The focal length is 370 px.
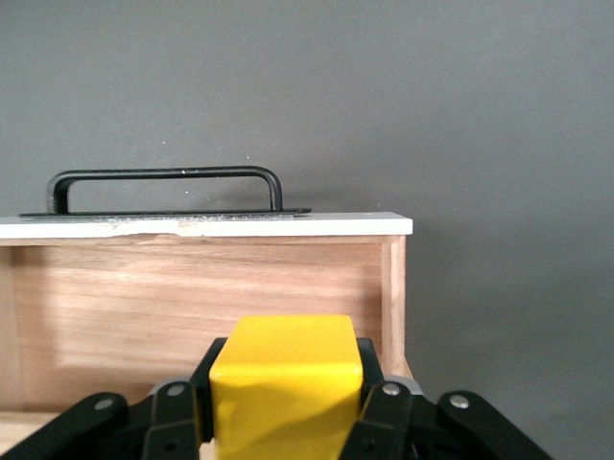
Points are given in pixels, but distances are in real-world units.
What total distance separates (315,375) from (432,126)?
1.092ft

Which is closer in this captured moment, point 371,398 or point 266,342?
point 371,398

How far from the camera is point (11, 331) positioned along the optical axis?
0.292 meters

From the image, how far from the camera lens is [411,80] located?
379 mm

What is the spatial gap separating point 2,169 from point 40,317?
213 millimetres

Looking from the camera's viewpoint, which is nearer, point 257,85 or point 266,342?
point 266,342

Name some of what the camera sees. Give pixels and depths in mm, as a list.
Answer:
- yellow block (285,383): 117 mm

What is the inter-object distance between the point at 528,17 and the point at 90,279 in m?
0.472

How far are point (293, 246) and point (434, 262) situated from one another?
0.629ft

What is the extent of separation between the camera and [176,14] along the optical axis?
37.8cm

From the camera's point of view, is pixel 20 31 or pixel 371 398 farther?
pixel 20 31

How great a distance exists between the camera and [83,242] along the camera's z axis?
11.25 inches

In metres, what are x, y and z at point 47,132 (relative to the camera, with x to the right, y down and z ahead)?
(-0.283, -0.107, 0.397)

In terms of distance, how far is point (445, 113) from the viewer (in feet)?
1.252

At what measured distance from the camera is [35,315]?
0.294m

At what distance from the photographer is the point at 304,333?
143mm

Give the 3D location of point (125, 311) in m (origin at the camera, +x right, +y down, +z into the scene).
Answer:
(-0.146, 0.064, 0.292)

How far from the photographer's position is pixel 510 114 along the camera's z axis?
0.380m
